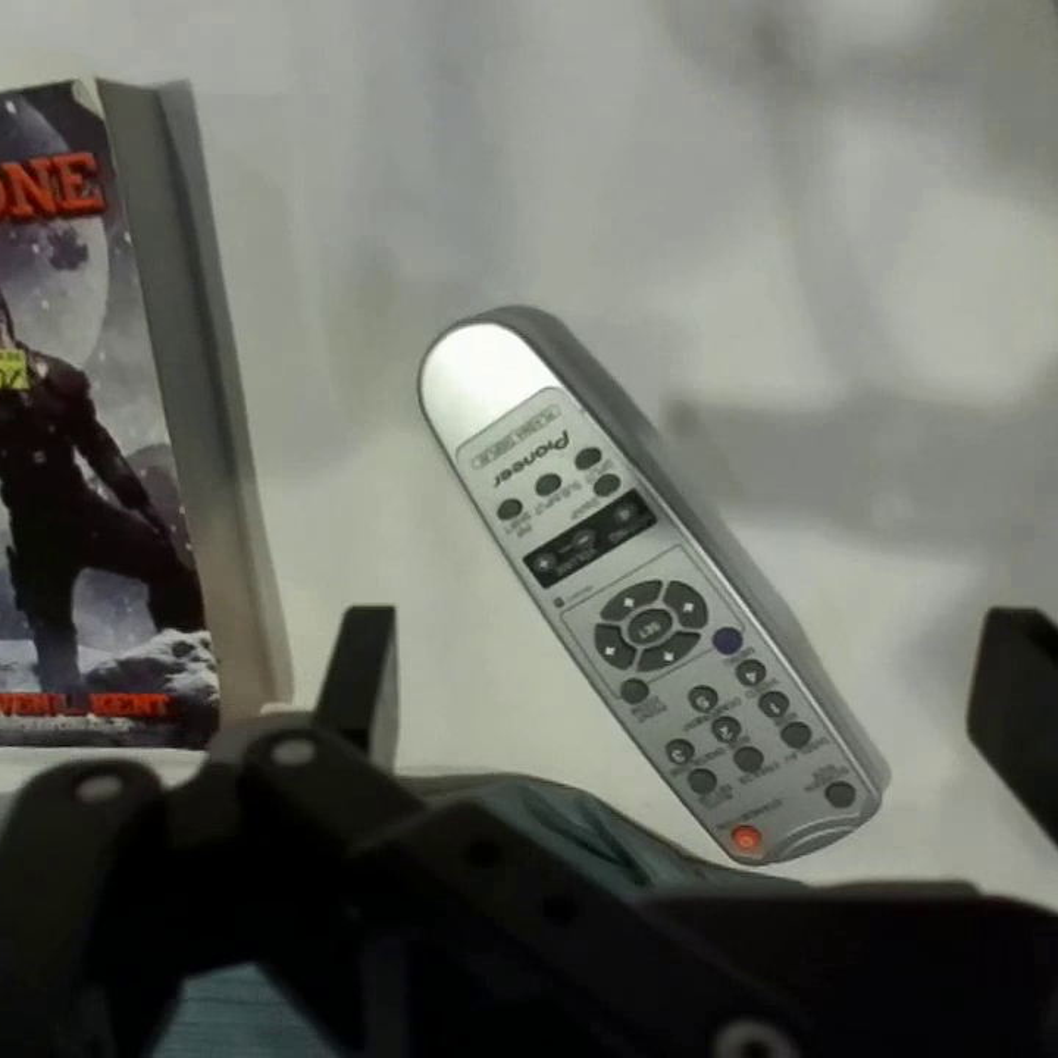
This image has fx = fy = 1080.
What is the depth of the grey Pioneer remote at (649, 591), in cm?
28.0
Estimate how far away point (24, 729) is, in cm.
30.9
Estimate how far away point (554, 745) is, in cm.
30.7
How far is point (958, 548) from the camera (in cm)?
26.7
